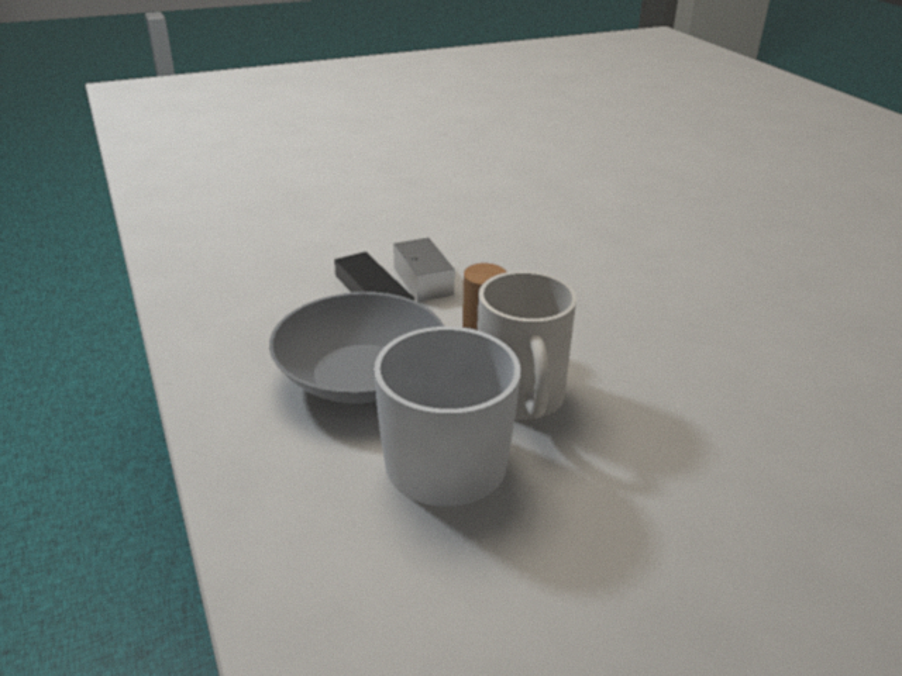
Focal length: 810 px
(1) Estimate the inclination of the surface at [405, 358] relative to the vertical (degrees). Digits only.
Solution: 2
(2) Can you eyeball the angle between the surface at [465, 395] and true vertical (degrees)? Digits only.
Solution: 4
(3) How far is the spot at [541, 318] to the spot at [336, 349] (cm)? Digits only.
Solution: 19.9
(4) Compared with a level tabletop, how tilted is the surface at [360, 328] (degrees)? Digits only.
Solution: 42
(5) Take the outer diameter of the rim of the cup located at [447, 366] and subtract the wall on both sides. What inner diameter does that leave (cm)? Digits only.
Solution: 8.9
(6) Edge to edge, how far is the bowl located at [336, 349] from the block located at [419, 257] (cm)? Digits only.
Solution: 5.4
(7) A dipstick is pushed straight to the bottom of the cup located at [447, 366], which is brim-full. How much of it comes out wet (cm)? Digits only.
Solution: 8.3
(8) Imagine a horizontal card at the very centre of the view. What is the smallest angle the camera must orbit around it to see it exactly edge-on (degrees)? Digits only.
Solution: 34
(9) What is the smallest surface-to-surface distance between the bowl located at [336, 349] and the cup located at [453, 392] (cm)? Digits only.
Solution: 0.7
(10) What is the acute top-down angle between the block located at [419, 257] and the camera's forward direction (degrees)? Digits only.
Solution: 23
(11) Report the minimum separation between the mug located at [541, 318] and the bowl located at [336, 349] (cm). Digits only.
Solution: 2.4
